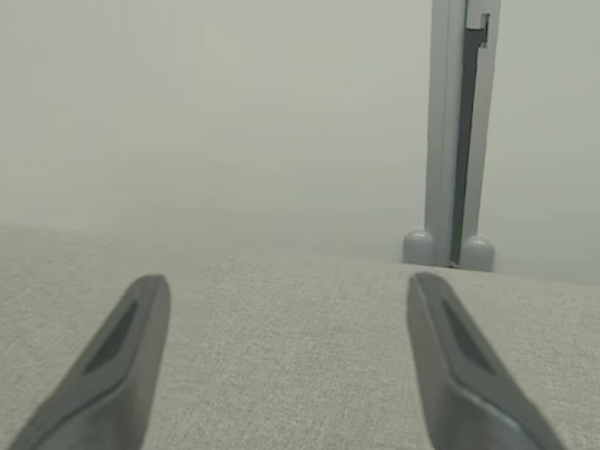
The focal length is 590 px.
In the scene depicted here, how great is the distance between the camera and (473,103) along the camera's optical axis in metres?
0.698

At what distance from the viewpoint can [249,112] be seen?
2.548 ft

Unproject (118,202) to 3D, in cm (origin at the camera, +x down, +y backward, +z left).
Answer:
(-3.5, -91.5, 28.4)

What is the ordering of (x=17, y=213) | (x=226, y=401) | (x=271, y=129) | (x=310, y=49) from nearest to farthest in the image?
(x=226, y=401)
(x=310, y=49)
(x=271, y=129)
(x=17, y=213)

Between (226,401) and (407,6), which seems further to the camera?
(407,6)

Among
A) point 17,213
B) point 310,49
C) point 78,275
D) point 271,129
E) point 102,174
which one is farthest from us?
point 17,213

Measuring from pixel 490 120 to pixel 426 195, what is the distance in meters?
0.120

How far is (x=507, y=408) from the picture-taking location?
77 mm

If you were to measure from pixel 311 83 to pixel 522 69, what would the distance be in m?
0.240

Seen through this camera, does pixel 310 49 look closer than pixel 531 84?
No

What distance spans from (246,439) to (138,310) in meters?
0.208

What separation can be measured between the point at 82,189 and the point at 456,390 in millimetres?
926

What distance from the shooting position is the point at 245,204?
84.2cm

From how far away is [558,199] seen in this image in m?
0.697

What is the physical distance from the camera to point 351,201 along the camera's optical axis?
0.787 meters

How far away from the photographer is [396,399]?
30.4 centimetres

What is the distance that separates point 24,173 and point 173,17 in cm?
39.5

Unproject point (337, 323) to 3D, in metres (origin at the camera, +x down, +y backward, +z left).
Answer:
(0.062, -0.373, -0.023)

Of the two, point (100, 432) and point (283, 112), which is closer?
point (100, 432)

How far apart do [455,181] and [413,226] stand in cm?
7.9

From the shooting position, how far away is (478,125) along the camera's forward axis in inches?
27.26

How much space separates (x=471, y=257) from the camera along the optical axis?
0.754 m

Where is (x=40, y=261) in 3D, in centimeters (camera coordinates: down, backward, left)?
(3.0, -49.0, 21.9)
